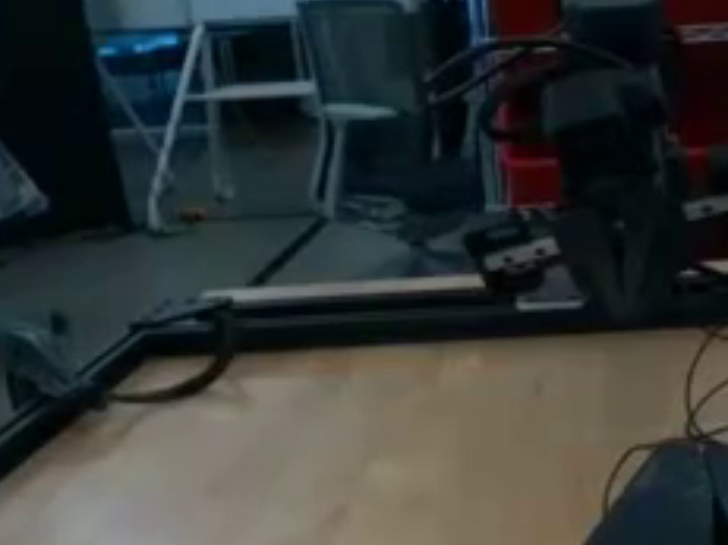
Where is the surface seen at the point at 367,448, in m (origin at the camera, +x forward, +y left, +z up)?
(0.622, -0.004, -0.105)

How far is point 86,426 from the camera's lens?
72.5cm

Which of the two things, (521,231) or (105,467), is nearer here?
(521,231)

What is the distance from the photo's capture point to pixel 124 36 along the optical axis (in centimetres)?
520.5

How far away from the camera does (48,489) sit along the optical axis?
638 millimetres

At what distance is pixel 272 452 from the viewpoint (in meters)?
0.64

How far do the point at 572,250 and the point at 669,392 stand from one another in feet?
0.45

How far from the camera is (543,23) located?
1.96m

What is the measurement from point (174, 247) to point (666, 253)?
419.8cm

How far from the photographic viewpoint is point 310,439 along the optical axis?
65.1cm

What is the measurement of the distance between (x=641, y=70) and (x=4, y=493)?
1.443ft

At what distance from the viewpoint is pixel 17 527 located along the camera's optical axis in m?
0.59

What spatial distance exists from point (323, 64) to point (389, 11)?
291 millimetres

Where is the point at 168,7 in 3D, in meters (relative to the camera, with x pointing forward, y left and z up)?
(5.130, 0.859, 1.221)

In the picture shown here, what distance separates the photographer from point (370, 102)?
3.48 meters

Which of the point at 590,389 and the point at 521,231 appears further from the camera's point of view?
the point at 590,389

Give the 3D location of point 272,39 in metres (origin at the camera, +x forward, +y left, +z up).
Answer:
(5.299, 0.411, 1.137)

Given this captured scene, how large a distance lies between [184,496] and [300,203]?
4.68 m

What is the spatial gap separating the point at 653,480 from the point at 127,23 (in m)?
5.36

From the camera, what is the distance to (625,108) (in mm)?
547
